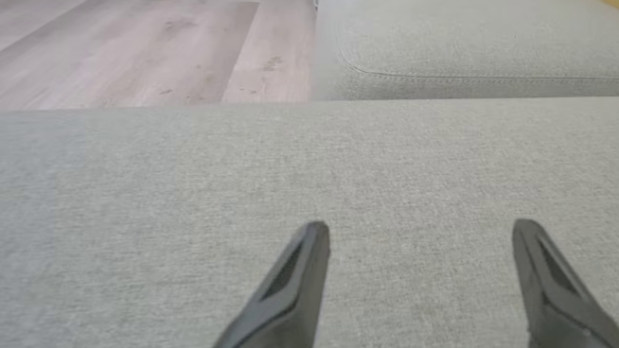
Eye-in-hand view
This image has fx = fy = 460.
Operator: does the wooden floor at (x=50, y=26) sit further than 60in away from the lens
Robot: yes
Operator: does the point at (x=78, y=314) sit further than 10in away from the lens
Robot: no
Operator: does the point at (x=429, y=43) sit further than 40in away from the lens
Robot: no
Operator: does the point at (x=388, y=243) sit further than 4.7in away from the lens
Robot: yes
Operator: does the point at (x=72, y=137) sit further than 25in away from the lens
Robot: no
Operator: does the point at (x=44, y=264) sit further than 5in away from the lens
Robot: yes
